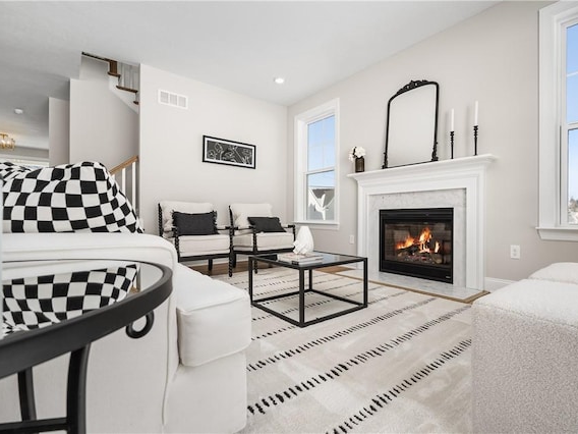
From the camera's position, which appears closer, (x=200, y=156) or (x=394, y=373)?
(x=394, y=373)

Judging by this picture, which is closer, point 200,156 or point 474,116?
point 474,116

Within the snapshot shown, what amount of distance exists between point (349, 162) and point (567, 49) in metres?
2.36

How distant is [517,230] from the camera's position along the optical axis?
2515mm

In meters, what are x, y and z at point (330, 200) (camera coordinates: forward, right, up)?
(4.58, 0.64, 0.26)

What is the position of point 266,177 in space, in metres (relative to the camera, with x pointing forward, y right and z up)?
(5.07, -0.38, 0.66)

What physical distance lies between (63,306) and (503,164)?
124 inches

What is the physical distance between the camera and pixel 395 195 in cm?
347

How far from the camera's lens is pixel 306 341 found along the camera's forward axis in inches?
64.2

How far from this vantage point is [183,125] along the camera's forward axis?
4.22 meters

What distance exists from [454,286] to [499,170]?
1148 mm

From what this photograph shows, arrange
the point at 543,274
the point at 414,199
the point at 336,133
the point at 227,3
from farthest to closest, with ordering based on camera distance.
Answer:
the point at 336,133, the point at 414,199, the point at 227,3, the point at 543,274

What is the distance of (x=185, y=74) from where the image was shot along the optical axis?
4.15 m

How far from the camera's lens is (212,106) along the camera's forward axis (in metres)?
4.48

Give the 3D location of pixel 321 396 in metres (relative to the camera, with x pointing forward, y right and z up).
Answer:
(1.15, 0.13, -0.69)

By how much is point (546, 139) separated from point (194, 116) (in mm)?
4030

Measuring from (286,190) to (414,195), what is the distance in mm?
2491

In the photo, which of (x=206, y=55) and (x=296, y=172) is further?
(x=296, y=172)

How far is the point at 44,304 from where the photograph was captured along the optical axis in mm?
558

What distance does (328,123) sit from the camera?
186 inches

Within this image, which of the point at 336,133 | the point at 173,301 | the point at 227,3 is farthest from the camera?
the point at 336,133

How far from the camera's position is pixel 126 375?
0.77m

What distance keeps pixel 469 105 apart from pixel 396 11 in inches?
44.9
